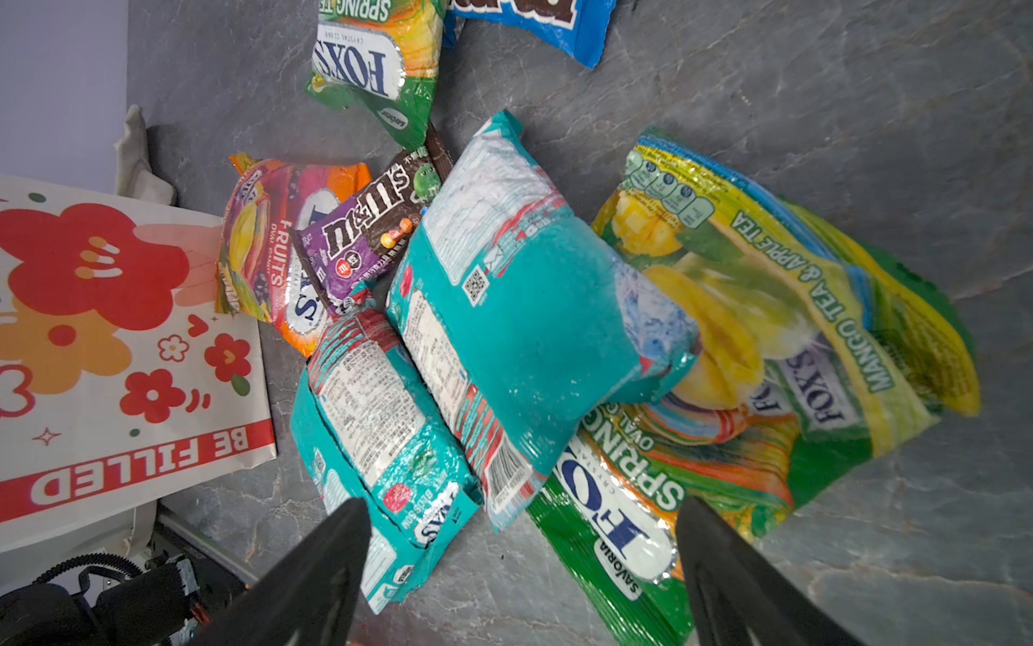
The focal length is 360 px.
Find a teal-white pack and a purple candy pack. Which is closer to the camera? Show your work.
Teal-white pack: at (378, 449), depth ≈ 18.0 cm
Purple candy pack: at (356, 243), depth ≈ 22.1 cm
Compare the depths: 18.0 < 22.1
Answer: teal-white pack
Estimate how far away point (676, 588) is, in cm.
13.4
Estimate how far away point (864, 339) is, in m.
0.103
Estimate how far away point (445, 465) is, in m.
0.170
